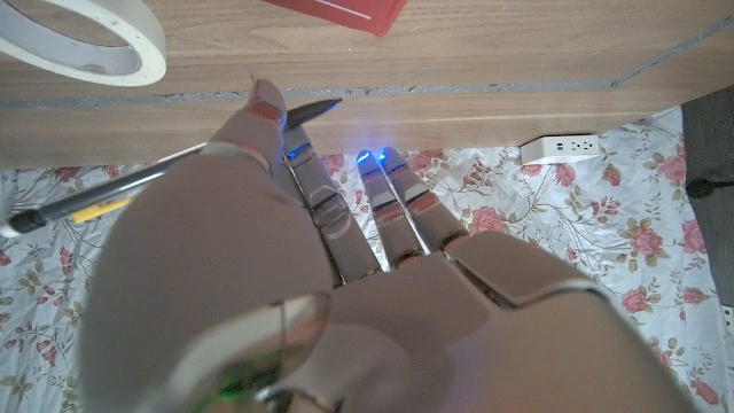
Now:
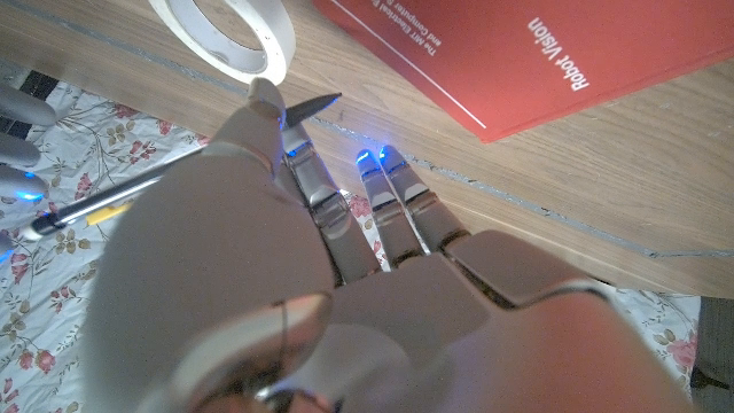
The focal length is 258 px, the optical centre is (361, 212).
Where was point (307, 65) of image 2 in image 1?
[185, 38]
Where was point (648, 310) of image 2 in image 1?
[633, 143]
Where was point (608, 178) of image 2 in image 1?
[533, 20]
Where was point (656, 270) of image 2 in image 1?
[625, 98]
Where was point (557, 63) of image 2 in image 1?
out of view
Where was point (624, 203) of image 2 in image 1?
[562, 41]
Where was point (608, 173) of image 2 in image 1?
[530, 15]
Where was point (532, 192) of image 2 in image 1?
[472, 72]
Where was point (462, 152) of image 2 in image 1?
[385, 60]
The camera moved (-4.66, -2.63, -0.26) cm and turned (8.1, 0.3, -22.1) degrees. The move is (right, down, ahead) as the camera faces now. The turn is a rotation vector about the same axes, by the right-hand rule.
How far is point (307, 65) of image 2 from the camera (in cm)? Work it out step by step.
Same point in image 1: (185, 38)
Lens distortion: small, but non-square pixels can throw off triangulation
Depth by eye ≈ 25.2 cm
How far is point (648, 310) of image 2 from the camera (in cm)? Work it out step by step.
Same point in image 1: (633, 143)
Lens distortion: small, but non-square pixels can throw off triangulation
Depth by eye ≈ 58.6 cm
